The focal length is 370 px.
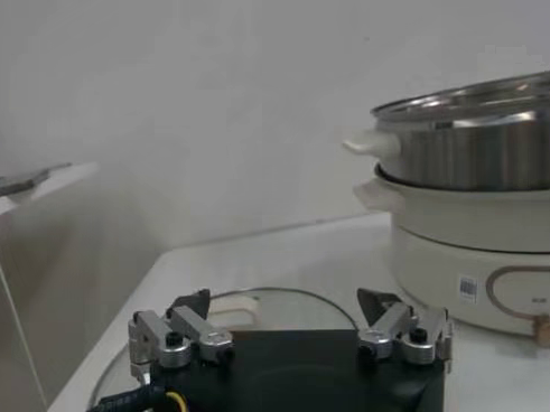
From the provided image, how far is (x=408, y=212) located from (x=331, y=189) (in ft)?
1.136

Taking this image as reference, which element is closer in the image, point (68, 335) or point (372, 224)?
point (372, 224)

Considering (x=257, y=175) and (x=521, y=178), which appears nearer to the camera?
(x=521, y=178)

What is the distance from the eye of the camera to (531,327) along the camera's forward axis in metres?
0.327

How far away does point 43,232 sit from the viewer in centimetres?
76.3

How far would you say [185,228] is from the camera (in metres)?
0.759

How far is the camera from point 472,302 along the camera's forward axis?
1.157ft

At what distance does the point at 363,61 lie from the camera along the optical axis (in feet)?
2.205

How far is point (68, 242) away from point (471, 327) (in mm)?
752

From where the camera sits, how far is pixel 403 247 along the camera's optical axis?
42.2 centimetres

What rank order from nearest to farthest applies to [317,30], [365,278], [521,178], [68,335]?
1. [521,178]
2. [365,278]
3. [317,30]
4. [68,335]

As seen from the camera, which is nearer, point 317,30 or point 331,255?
point 331,255

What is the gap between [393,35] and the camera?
65.9cm

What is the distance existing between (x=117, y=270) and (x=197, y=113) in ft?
1.244

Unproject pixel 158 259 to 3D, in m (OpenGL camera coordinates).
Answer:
(-0.230, -0.105, -0.717)

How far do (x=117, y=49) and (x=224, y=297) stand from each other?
495mm

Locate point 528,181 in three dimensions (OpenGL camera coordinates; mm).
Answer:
(202, 19, -296)

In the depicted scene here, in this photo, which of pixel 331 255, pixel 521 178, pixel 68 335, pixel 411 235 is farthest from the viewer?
pixel 68 335

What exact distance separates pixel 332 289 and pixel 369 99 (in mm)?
380

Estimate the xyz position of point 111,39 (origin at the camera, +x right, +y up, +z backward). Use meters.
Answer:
(-0.301, 0.305, -0.667)

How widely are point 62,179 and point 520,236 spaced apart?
0.568 m

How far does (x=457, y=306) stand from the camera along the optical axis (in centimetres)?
36.5

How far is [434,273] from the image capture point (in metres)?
0.381
